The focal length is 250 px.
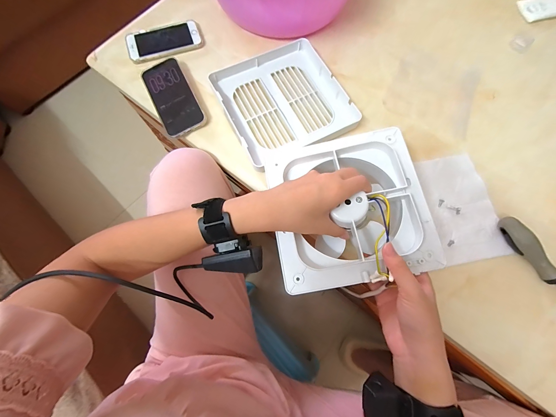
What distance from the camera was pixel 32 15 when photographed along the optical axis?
0.787 meters

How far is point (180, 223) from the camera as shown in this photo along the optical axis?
0.910 ft

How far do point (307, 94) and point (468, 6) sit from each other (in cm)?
43.0

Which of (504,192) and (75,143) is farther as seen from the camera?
(75,143)

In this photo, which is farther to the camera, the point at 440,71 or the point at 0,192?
the point at 0,192

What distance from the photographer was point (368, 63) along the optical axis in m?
0.477

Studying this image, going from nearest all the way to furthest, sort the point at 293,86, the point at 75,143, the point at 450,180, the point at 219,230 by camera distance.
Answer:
the point at 219,230, the point at 450,180, the point at 293,86, the point at 75,143

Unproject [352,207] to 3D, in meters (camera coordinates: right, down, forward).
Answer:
(0.092, -0.002, 0.308)

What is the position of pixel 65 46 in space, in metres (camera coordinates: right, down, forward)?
(-0.809, -0.618, 0.945)

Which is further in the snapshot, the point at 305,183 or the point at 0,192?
the point at 0,192

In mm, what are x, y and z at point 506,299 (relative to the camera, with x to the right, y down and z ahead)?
(336, 134, 365)

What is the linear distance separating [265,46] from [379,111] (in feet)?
0.822

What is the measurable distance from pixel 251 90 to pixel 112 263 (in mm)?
354

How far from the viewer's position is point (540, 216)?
40.3 cm

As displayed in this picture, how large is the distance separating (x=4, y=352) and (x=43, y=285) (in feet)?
0.239

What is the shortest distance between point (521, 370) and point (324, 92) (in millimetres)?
512

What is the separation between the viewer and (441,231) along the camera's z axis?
0.390 m

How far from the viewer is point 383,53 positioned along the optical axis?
1.594 feet

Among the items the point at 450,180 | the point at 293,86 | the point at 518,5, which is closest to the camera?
the point at 450,180

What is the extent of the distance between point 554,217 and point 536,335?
7.67 inches

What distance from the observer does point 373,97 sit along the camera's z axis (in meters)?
0.459

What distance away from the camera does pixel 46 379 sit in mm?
186

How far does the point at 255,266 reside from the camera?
29.1 cm
